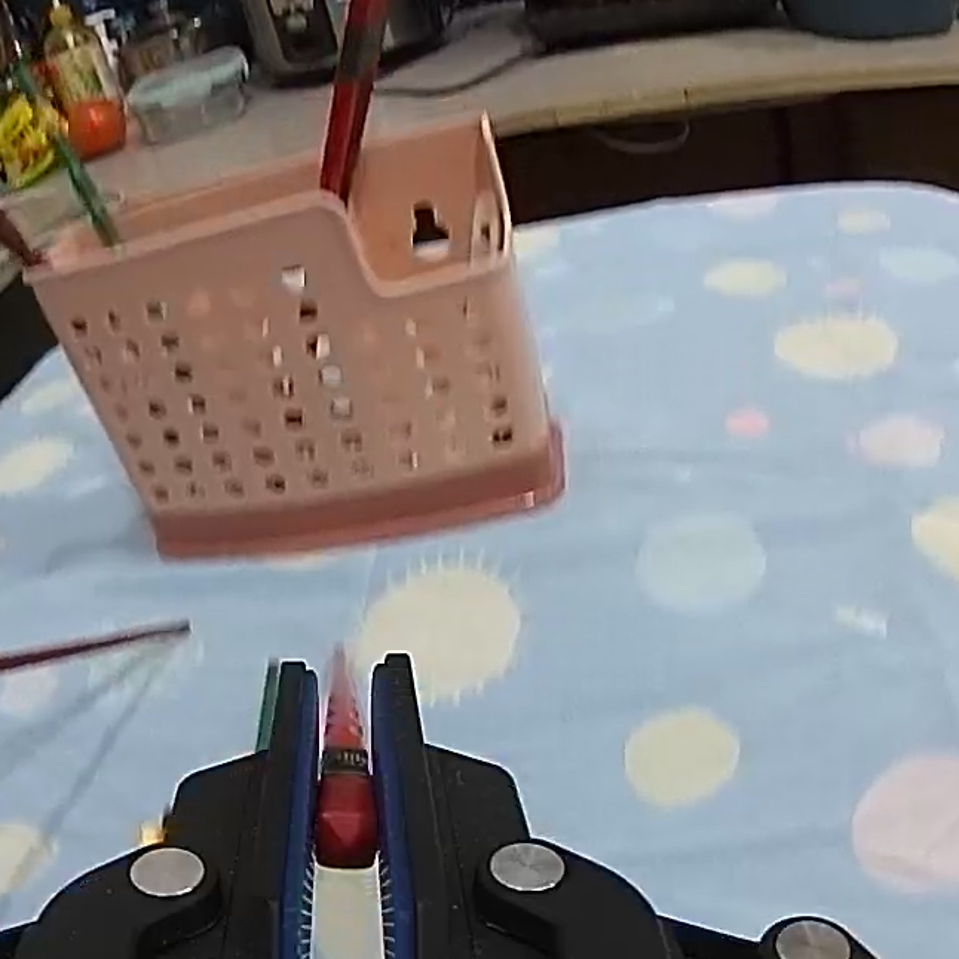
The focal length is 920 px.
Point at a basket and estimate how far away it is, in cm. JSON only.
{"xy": [305, 374], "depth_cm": 34.5}
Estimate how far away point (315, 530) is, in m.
0.389
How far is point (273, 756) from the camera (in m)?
0.101
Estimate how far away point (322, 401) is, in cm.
35.2
